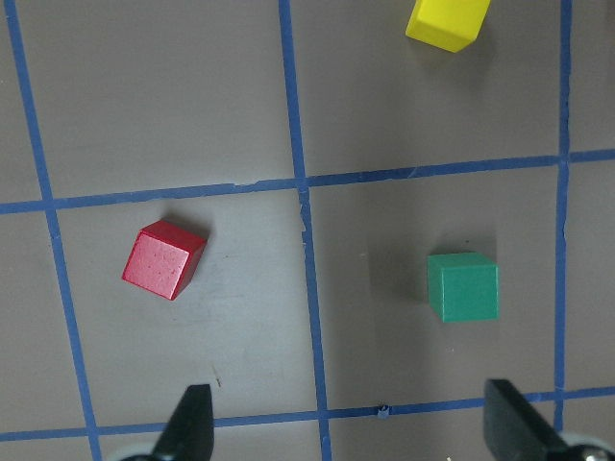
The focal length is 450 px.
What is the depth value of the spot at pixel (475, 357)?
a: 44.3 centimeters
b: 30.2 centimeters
a

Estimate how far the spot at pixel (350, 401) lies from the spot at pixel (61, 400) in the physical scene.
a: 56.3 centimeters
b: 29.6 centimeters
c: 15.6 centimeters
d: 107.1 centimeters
b

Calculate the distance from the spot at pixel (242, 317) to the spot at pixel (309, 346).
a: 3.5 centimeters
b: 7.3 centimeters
b

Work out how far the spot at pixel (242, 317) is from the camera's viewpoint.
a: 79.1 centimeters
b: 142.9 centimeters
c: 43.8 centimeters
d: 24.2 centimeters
c

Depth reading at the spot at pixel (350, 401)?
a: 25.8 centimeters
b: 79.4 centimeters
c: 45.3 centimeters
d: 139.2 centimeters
c

